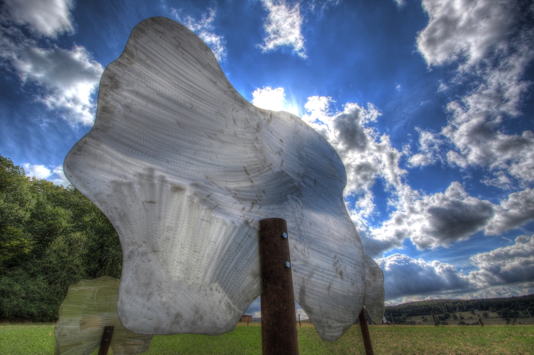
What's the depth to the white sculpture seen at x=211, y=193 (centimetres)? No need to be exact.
126
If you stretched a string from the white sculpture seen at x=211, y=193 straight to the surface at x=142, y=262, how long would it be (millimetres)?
375
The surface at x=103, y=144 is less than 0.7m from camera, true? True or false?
False.
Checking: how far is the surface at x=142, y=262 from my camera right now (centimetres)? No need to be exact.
103
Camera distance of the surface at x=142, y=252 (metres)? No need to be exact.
1.05
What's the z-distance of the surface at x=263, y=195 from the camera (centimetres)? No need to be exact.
143
